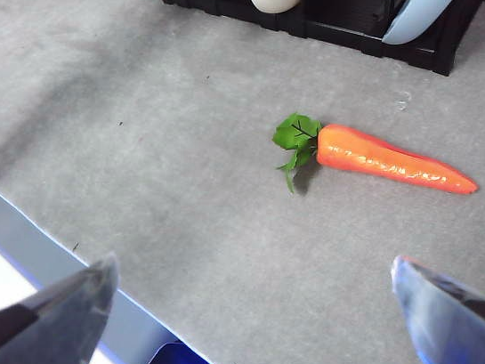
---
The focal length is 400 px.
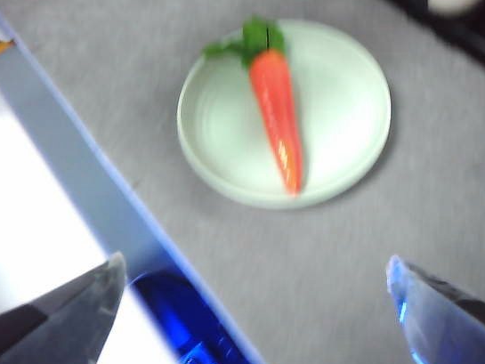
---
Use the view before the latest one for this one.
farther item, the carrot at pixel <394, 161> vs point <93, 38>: Point <93, 38>
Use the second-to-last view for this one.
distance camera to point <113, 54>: 22.3 in
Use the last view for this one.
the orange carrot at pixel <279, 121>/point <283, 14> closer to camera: The orange carrot at pixel <279, 121>
